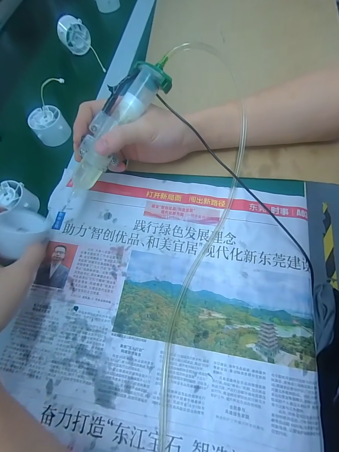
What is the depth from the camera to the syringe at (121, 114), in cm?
25.6
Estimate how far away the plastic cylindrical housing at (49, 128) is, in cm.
36.0
